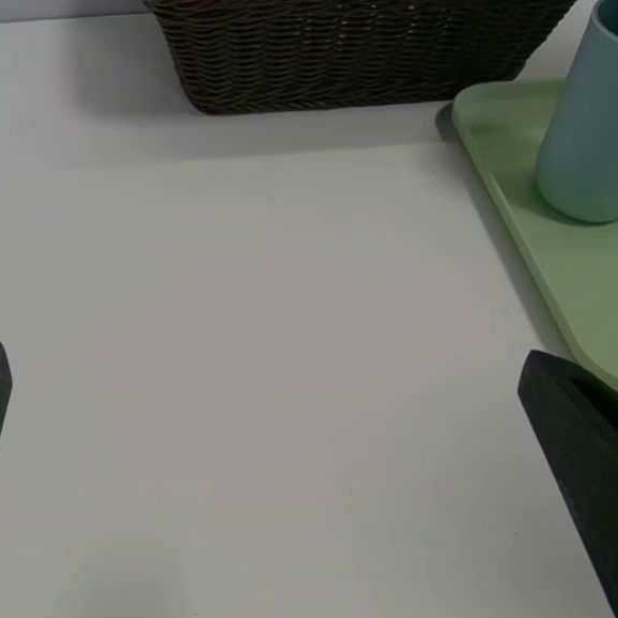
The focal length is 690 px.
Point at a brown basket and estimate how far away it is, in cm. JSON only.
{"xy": [269, 55], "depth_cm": 43.6}
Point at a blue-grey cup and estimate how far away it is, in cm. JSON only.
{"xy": [597, 161], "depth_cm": 37.0}
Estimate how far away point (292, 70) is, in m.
0.451
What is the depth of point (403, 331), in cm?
36.1
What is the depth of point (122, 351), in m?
0.359
